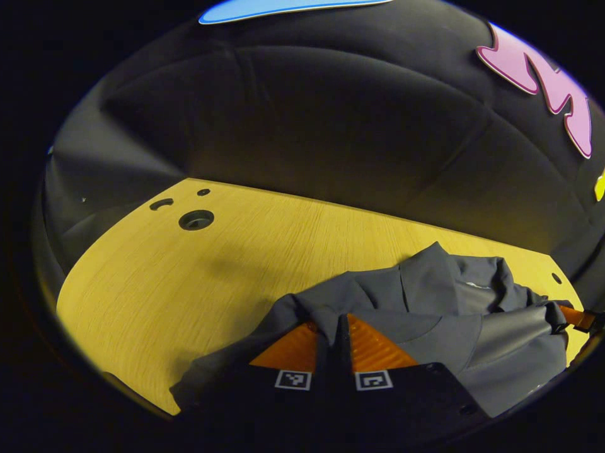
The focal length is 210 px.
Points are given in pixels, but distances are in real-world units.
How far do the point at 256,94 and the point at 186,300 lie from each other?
0.907 feet

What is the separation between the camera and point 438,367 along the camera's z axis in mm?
51

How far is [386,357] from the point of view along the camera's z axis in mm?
73

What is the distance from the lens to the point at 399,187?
27.1 cm

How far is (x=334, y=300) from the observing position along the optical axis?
0.549 feet

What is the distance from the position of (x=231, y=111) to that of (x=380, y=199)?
0.275m

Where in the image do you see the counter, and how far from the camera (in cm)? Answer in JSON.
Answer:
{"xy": [184, 283], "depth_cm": 17.3}

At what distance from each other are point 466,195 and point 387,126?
7.06 inches

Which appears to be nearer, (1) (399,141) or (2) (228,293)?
(2) (228,293)

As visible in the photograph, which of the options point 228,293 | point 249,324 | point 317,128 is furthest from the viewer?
point 317,128

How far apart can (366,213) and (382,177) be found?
0.254ft

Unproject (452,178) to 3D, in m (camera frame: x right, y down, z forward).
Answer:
(0.213, -0.082, 0.226)

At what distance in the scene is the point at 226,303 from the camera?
0.535 feet

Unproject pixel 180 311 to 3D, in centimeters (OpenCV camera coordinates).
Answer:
(-11.6, 8.5, 14.5)

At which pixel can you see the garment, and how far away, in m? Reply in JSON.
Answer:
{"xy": [436, 302], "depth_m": 0.166}

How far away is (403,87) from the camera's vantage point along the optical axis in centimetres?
15.3

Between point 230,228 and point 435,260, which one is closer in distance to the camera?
point 435,260

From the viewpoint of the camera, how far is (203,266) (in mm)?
197

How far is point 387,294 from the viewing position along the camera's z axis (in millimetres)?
176
